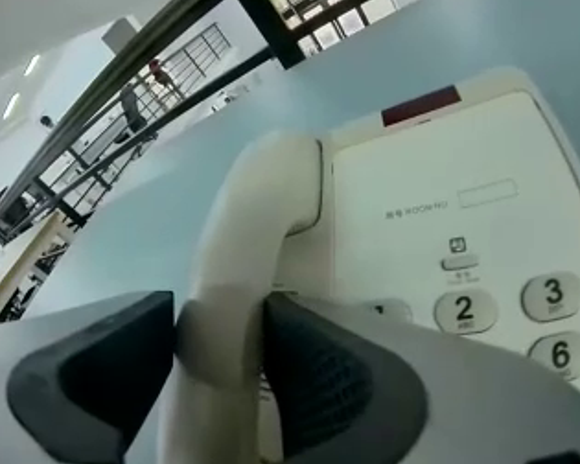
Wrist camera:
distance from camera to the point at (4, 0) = 1.59 metres
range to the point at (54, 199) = 1.16 metres
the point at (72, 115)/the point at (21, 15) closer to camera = the point at (72, 115)
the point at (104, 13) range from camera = 3.31 metres
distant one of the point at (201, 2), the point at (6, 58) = the point at (6, 58)
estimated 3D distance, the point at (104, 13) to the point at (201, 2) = 5.48 metres
